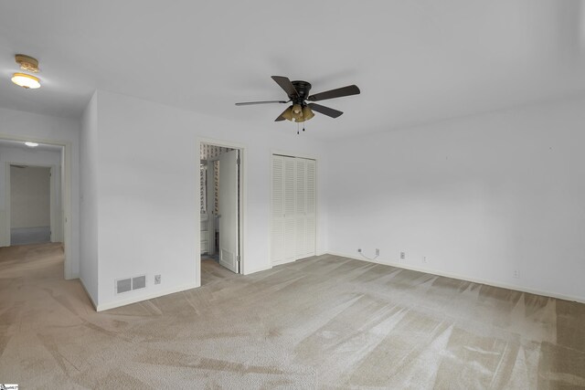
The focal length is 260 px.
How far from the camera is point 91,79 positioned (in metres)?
2.74

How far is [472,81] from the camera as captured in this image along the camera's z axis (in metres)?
2.84

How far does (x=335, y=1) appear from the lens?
1.66 meters

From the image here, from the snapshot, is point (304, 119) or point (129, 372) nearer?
point (129, 372)

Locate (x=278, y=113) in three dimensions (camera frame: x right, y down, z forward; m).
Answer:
(-0.21, -1.19, 3.84)

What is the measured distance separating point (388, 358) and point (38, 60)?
4.00 m

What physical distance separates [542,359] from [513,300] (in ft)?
4.51

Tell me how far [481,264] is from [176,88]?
484 cm

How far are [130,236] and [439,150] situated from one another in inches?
187

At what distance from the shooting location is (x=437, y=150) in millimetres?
4391

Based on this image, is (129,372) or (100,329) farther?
(100,329)

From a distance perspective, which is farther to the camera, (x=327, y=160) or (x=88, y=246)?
(x=327, y=160)

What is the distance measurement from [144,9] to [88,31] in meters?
0.59

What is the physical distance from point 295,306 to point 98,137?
3026 mm

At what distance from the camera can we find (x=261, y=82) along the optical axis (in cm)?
283

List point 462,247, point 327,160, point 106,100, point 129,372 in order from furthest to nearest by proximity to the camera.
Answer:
point 327,160 → point 462,247 → point 106,100 → point 129,372

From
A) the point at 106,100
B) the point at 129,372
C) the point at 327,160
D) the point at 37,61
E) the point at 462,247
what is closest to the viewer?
the point at 129,372

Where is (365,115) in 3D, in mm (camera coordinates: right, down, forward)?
(1113, -1218, 4012)

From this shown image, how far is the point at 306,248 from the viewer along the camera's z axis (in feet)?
18.2

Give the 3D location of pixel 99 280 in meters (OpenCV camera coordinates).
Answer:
(-2.20, 0.98, 2.99)

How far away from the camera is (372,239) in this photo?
5.20m

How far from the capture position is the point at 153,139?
3.38 metres

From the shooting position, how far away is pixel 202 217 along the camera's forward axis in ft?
18.0
